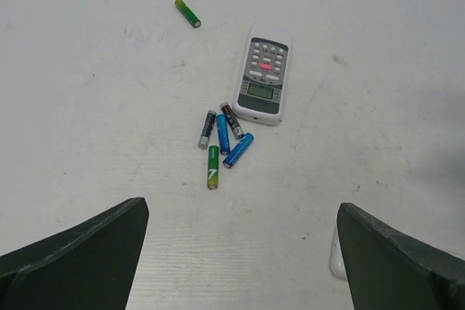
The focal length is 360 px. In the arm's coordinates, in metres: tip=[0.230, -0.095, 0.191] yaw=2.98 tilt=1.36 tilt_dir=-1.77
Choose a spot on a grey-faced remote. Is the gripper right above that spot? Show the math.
Grey-faced remote: at (265, 74)
Where the gripper would land: (210, 279)
Error right in the picture ≈ 0.045 m
Error up in the picture ≈ 0.218 m
Picture right, in the arm's axes = (cos(yaw), sin(yaw)) = (cos(2.98), sin(2.98)) = (-0.987, 0.161)
Picture up, in the arm's axes = (-sin(yaw), cos(yaw)) = (-0.161, -0.987)
Move = error right * picture right + error up * picture up = 0.045 * (-0.987, 0.161) + 0.218 * (-0.161, -0.987) = (-0.080, -0.208) m
Goal = tip + move = (0.230, -0.095) + (-0.080, -0.208) = (0.150, -0.303) m
Distance to move = sqrt((-0.080)^2 + (-0.208)^2) = 0.223 m
Lined up (within 0.02 m)? 0.223 >= 0.02, so no
